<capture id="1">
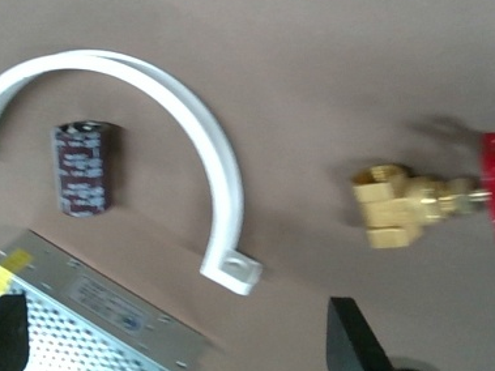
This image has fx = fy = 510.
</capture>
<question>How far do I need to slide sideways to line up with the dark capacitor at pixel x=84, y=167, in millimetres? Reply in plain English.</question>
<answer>Roughly 55 mm to the left for the dark capacitor at pixel x=84, y=167.</answer>
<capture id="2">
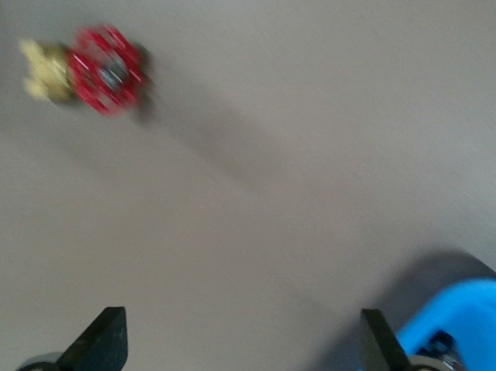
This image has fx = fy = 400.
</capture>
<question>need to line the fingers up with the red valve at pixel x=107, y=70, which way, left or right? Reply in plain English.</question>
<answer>Left, as far as I can tell.</answer>
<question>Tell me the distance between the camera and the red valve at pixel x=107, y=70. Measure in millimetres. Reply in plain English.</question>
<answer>The depth is 234 mm.</answer>
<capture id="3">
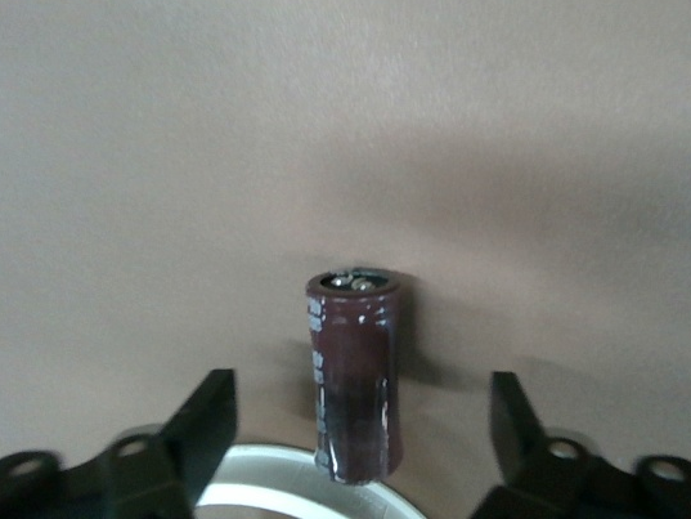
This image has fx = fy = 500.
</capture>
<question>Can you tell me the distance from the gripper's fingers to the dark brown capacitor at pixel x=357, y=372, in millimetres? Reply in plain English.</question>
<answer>Distance is 22 mm.</answer>
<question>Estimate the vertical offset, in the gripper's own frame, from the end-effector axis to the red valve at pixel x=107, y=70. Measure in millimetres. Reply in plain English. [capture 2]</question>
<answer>Roughly 122 mm up.</answer>
